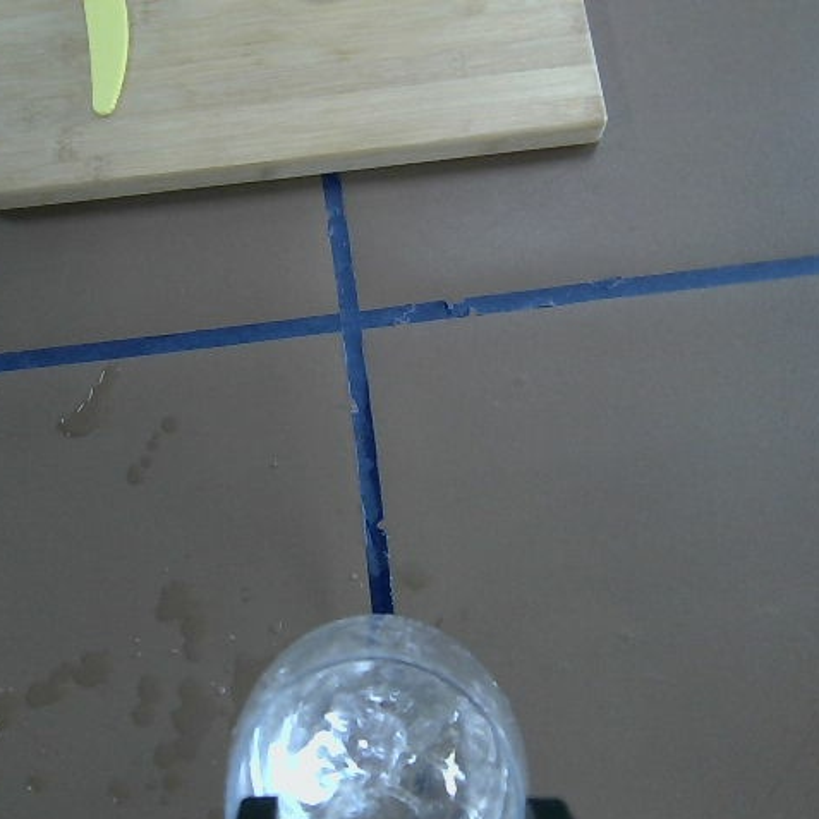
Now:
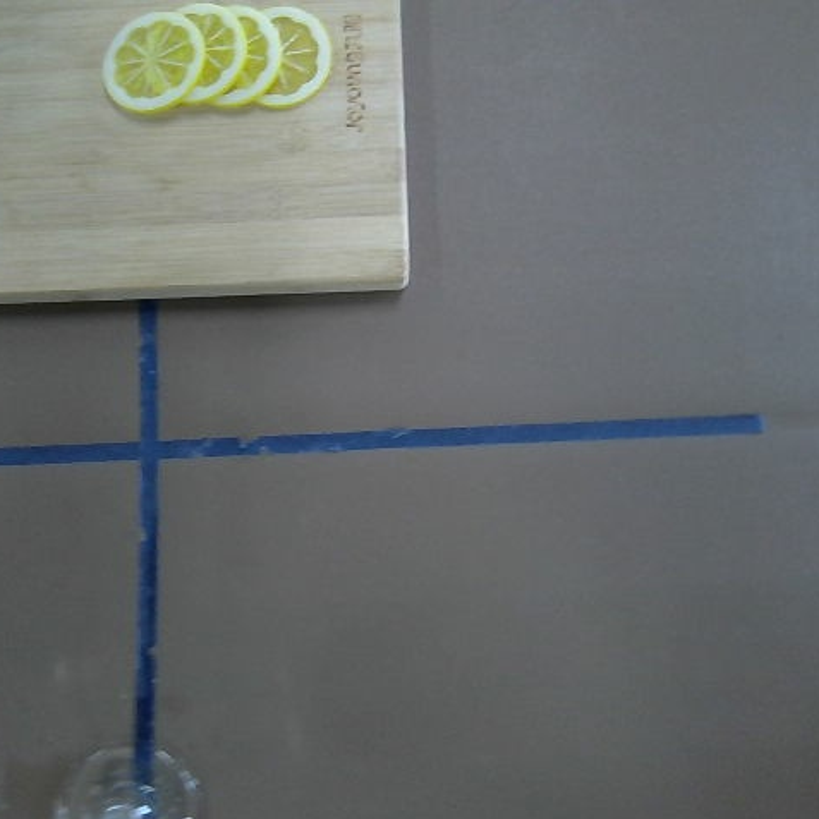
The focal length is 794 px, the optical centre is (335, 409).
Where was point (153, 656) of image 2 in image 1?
[383, 530]
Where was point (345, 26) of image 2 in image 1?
out of view
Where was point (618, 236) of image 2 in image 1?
[806, 75]
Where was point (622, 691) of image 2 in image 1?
out of view
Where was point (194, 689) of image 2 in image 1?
[431, 562]
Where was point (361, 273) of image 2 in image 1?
[558, 121]
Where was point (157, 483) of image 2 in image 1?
[363, 353]
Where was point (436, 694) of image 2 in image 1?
[697, 545]
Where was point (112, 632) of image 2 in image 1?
[334, 510]
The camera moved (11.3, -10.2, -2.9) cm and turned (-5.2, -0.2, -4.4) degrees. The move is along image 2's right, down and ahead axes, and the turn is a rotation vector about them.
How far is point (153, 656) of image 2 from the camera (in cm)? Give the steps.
Same point in image 1: (383, 530)
Lens distortion: small
Without the rotation = (383, 530) rotated by (5.2, 0.2, 4.4) degrees = (379, 461)
Parallax in x = 379 − 153 = 226 px
Pixels from centre = 379 − 335 = 44 px
Depth = (focal length × move right − pixels from centre × move ahead) ÷ parallax = (794 × 11.3 − 44 × (-2.9)) ÷ 226 = (8972.2 − (-127.6)) ÷ 226 = 9099.8 ÷ 226 = 40.3 cm
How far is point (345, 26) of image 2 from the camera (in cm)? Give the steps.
Same point in image 1: out of view, so can't triangulate
Estimated depth ≈ 43.9 cm
